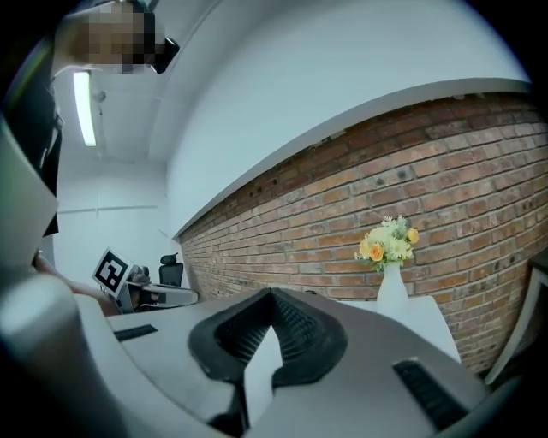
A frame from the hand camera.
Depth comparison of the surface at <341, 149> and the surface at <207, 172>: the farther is the surface at <207, 172>.
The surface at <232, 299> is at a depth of 82mm.
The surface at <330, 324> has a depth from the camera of 52mm.
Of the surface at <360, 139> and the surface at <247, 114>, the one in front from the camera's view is the surface at <360, 139>.
